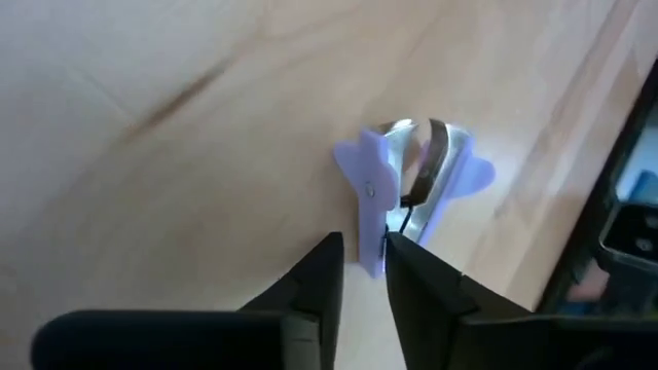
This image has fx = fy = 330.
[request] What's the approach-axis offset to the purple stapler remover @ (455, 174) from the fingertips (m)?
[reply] 0.016 m
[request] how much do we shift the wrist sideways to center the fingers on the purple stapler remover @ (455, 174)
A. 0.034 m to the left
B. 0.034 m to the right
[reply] B
